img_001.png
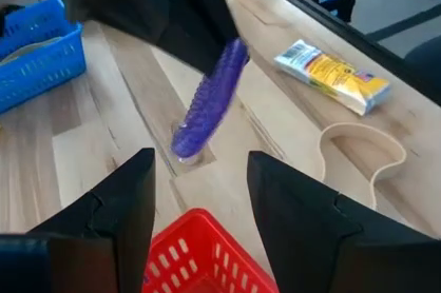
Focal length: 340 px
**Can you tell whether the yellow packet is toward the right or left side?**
right

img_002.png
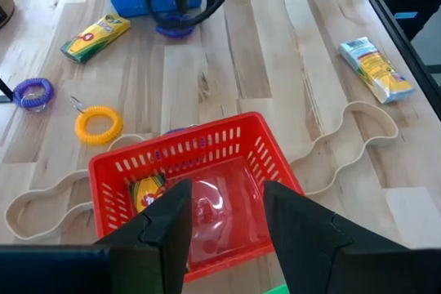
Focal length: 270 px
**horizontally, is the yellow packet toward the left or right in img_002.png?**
left

